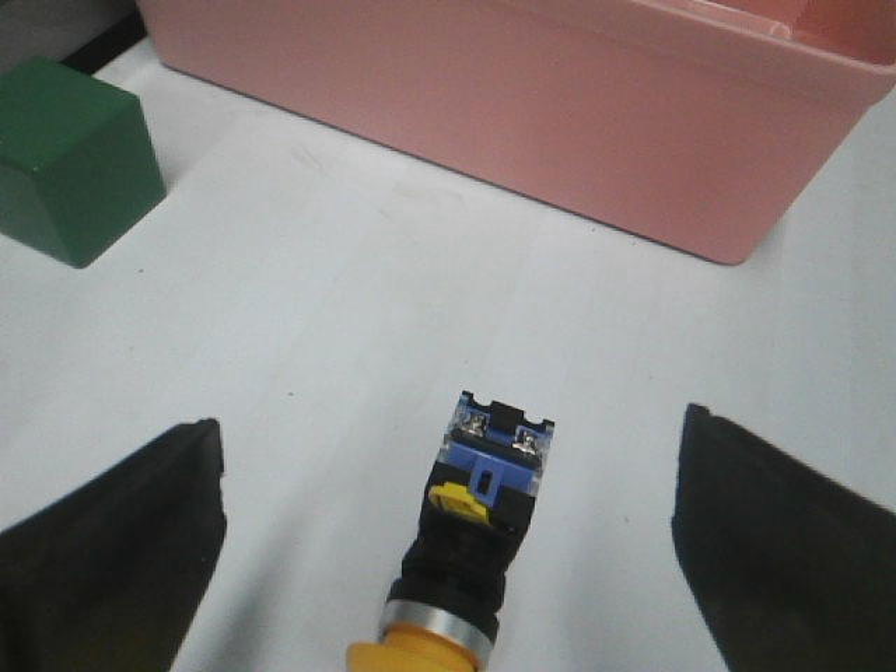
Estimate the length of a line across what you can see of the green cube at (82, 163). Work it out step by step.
Actual size ≈ 7.1 cm
Edge pixels: (82, 74), (82, 266)
Size in pixels = 266 − 74 = 192 px
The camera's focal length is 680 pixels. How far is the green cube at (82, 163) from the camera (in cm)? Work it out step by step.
Depth = focal length × actual size / size in pixels = 680 × 7.1 / 192 = 25.1 cm
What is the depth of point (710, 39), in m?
0.219
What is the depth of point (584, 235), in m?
0.296
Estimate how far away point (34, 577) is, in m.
0.064
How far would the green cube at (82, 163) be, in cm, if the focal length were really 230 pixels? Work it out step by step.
Depth = focal length × actual size / size in pixels = 230 × 7.1 / 192 = 8.5 cm
